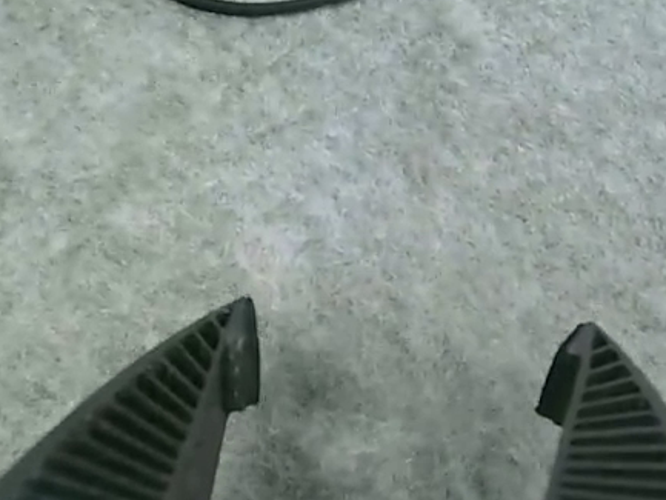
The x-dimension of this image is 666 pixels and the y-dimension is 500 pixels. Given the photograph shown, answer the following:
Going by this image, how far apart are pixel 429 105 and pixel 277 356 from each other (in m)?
0.100

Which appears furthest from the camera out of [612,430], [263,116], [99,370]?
[263,116]

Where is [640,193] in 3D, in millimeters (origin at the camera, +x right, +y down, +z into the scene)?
(108, -20, 251)

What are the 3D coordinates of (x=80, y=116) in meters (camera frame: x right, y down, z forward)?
(-0.070, -0.037, 0.188)

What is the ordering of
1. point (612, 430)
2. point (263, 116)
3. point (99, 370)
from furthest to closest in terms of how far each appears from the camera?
point (263, 116) → point (99, 370) → point (612, 430)

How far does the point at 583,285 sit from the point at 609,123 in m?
0.067

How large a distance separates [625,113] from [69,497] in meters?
0.241

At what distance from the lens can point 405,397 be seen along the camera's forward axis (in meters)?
0.195

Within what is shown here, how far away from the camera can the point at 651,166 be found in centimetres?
25.8

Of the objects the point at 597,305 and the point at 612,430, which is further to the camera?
the point at 597,305

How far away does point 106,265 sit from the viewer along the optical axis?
178 millimetres

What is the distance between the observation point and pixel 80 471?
8.7 cm

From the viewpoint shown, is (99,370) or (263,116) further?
(263,116)

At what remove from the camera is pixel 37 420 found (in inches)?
6.36

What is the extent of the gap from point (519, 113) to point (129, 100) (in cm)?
13.3

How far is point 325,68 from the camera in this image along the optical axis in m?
0.222

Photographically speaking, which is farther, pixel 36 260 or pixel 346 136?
pixel 346 136

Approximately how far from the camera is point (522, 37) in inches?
10.12

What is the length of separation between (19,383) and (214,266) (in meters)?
0.055

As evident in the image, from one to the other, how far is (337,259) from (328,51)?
7.1 cm

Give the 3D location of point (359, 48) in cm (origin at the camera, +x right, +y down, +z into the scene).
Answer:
(0.9, -6.7, 22.9)

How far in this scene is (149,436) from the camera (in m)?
0.096

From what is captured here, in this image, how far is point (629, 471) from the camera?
0.098 metres
